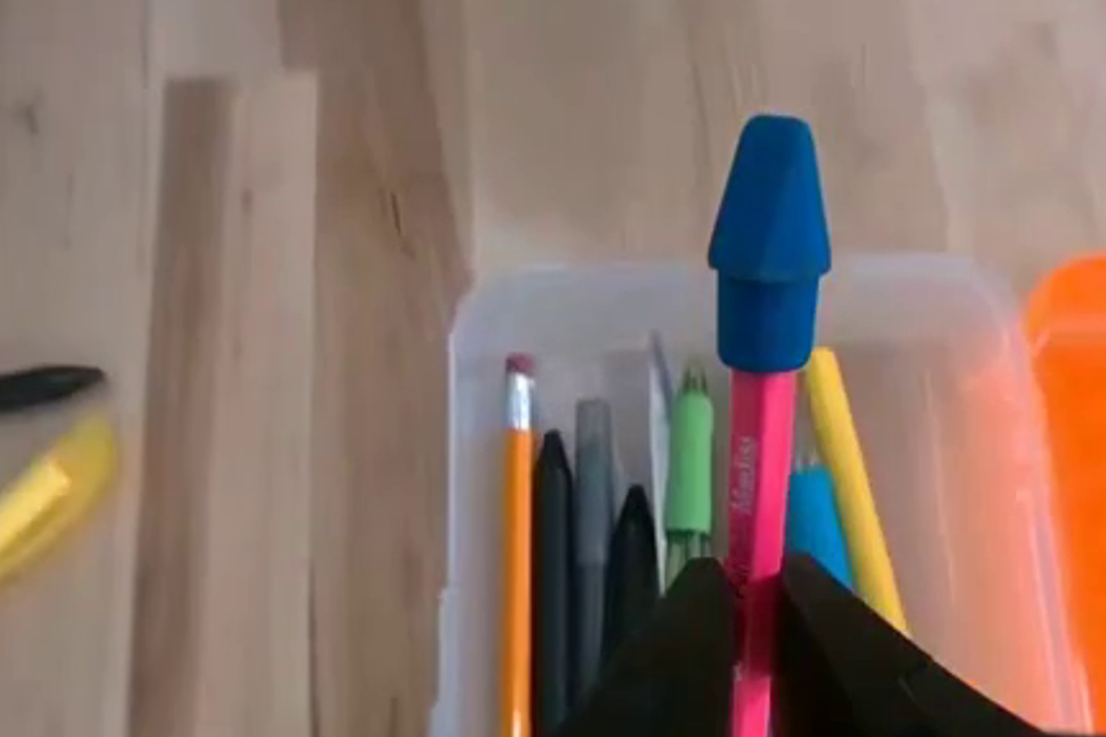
> Looking at this photo, what's the depth of the blue cap near 768,242?
Approx. 3.5 inches
> Looking at this photo, what's the depth of the yellow pen near 39,507?
Approx. 7.9 inches
> How much jaw opening does the blue cap near 768,242 require?
Approx. 0.5 inches
> Longest visible extent of the blue cap near 768,242?
Approx. 1.1 inches
